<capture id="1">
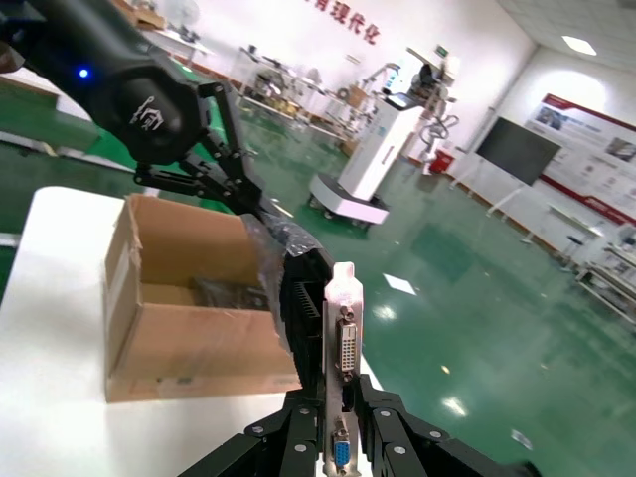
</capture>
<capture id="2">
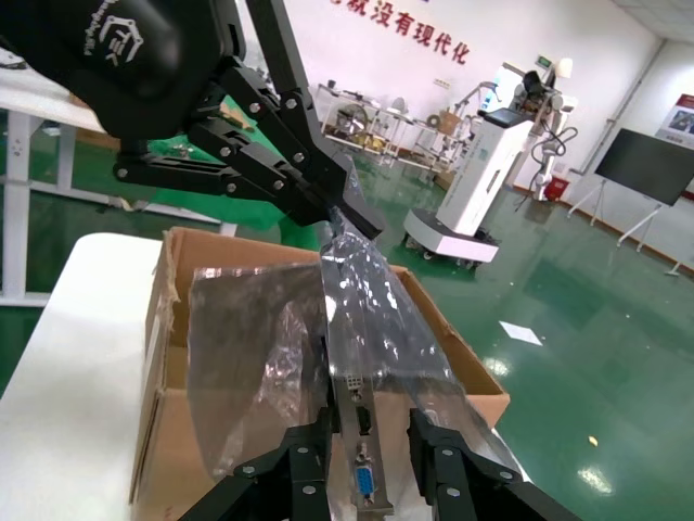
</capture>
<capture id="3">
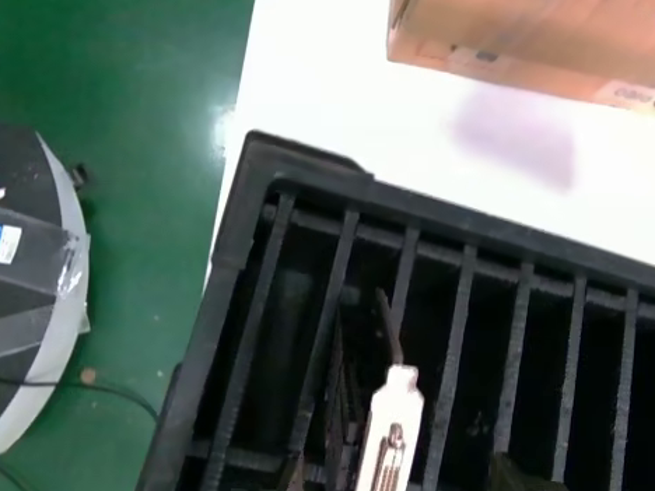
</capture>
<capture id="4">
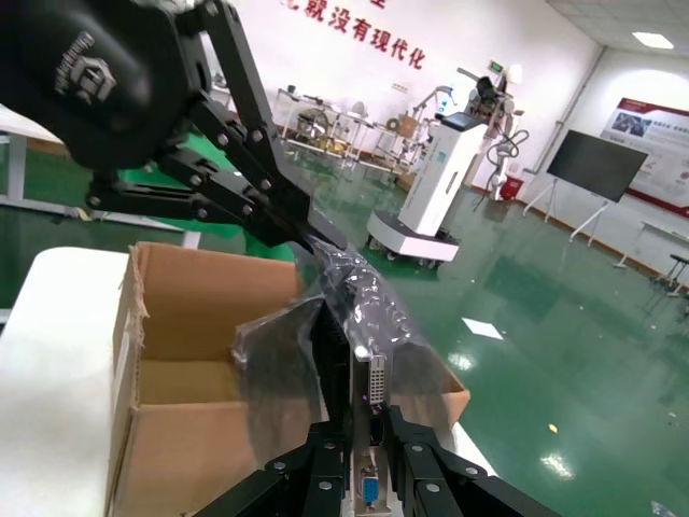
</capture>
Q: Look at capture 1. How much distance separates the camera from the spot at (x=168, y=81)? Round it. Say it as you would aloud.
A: Twenty-nine centimetres
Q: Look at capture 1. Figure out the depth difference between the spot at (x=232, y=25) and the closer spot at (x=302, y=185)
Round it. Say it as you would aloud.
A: One hundred thirty-three centimetres
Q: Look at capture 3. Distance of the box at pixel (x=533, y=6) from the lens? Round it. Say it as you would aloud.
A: Forty-two centimetres
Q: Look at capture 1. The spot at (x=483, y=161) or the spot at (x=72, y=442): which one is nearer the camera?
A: The spot at (x=72, y=442)
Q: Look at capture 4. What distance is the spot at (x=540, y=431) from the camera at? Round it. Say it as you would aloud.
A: One hundred ninety-eight centimetres
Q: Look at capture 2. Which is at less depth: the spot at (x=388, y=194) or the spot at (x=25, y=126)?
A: The spot at (x=25, y=126)
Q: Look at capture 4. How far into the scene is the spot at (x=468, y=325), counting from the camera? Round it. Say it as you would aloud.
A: Two hundred seventy-three centimetres
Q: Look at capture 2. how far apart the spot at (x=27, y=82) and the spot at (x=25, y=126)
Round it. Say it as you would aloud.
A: Nineteen centimetres
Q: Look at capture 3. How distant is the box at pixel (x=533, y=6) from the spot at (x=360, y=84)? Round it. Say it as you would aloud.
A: Sixteen centimetres
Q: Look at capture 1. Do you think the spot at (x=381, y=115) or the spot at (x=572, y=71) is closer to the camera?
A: The spot at (x=381, y=115)
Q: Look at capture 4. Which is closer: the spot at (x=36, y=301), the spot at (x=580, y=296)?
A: The spot at (x=36, y=301)
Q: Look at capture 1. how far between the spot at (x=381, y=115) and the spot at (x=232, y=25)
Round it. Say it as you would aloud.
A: Three hundred thirty-four centimetres
